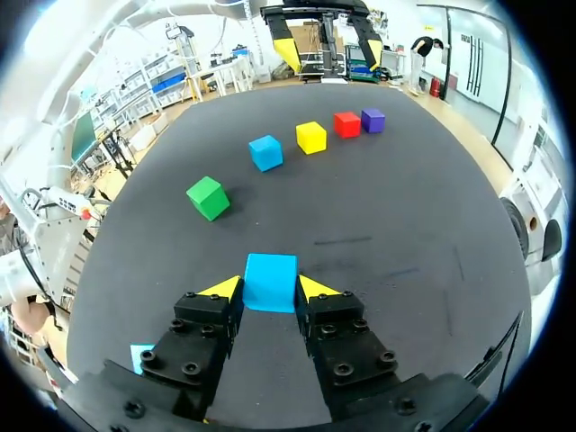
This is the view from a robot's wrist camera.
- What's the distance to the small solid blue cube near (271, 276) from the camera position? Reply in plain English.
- Approximately 10.1 cm.
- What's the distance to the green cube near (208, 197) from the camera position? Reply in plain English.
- Approximately 17.8 cm.
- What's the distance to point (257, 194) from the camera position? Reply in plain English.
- Approximately 20.9 cm.
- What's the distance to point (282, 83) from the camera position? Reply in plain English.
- Approximately 305.1 cm.
